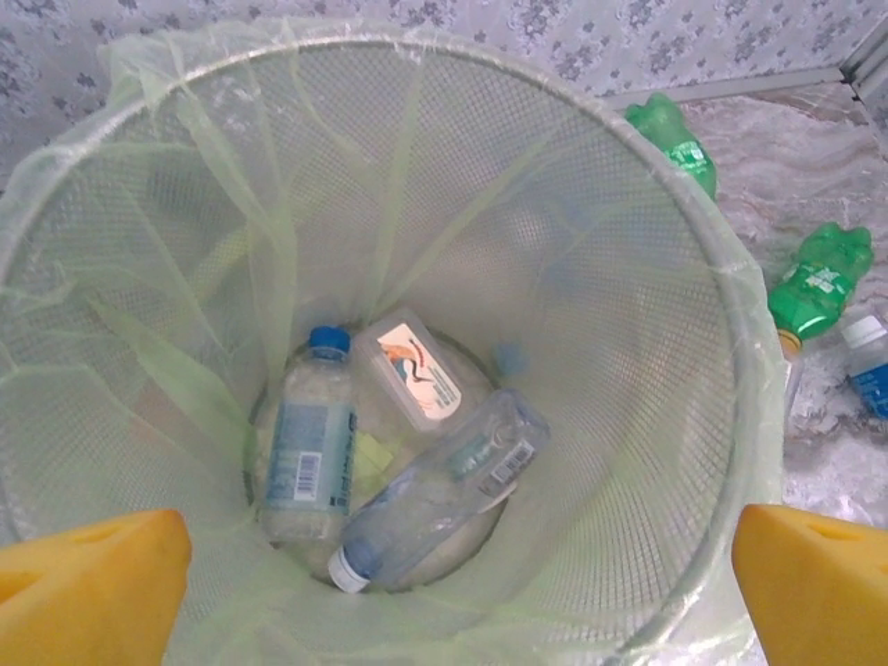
Let's figure out how wide the blue-capped bottle seen at (310, 468) is. (in m) Tell me briefly.
Around 0.056 meters across.
Could you tell me the width of the white label seen at (423, 378)? (in m) Tell me briefly.
Looks like 0.030 meters.
Range to the white label seen at (423, 378)? (in m) Tell me briefly.
I'd say 0.406 meters.
How far does the blue cap seen at (325, 336) lie from the point of view of this shot? (in m) Tell me briefly.
Roughly 0.433 meters from the viewpoint.
From the blue cap seen at (325, 336), how far is the blue-capped bottle seen at (310, 468)? (in m) Tell me briefly.
I'd say 0.108 meters.
Need the blue-capped bottle seen at (310, 468)'s length. (in m) Tell me briefly.
About 0.160 meters.
What's the physical length of the white label seen at (423, 378)? (in m) Tell me briefly.
Roughly 0.078 meters at its longest.
